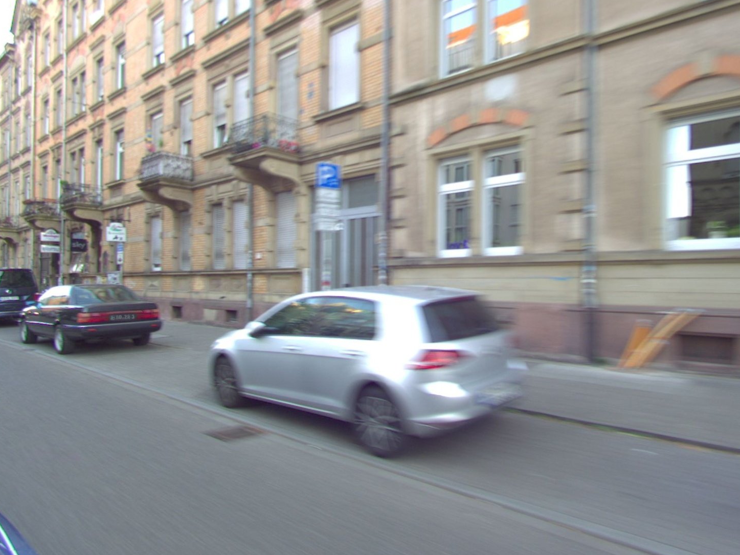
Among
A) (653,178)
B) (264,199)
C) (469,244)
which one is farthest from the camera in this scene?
(264,199)

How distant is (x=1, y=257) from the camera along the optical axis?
35.1 meters

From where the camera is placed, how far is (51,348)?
12.3m

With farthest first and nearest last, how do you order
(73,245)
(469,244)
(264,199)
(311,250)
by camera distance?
(73,245)
(264,199)
(311,250)
(469,244)

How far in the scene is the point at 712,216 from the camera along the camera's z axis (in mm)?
8918

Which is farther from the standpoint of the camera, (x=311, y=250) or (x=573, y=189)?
(x=311, y=250)

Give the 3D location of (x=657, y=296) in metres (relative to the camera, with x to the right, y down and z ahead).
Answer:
(4.22, 0.27, 7.22)

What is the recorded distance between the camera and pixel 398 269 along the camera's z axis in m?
10.5

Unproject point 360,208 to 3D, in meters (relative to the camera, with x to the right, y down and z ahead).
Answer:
(-0.21, -1.56, 11.87)

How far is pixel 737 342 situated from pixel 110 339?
441 inches

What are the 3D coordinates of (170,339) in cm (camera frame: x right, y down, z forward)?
(-496, 150, 1313)

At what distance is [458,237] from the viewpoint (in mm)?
10037

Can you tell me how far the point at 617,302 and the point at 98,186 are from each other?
23045 millimetres

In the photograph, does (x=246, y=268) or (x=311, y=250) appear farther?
(x=246, y=268)

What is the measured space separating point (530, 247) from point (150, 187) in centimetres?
1294

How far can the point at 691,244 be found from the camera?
23.2ft

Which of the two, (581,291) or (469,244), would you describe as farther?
(469,244)

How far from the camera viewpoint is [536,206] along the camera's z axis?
27.6 feet

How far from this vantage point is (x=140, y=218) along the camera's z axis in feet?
65.8

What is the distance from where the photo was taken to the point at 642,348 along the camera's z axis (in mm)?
7304

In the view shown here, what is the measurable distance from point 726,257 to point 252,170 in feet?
35.8

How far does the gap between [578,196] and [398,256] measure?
12.6ft

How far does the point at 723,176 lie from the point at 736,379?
6.33 meters
